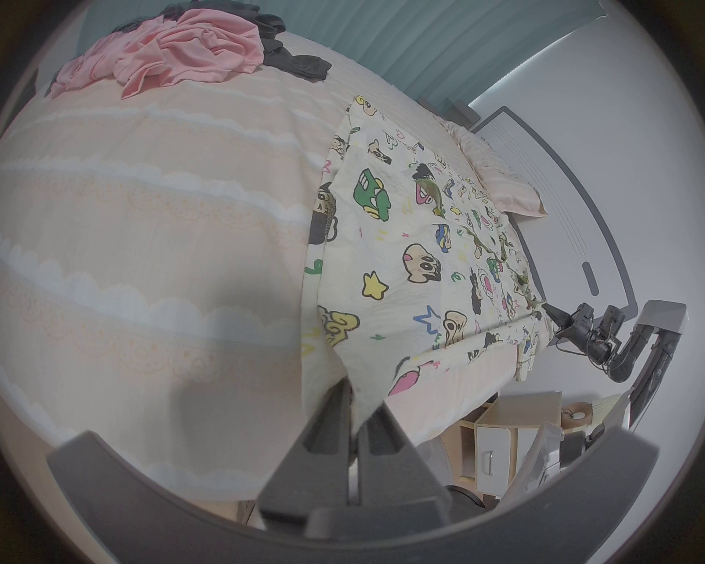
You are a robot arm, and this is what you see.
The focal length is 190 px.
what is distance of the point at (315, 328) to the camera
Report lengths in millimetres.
about 94 millimetres

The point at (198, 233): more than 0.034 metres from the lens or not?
yes

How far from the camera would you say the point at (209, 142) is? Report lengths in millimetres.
about 100 millimetres

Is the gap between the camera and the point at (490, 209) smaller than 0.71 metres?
yes

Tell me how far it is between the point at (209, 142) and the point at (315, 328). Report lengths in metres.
about 0.154 metres

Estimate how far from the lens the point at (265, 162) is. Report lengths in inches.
about 4.7 inches

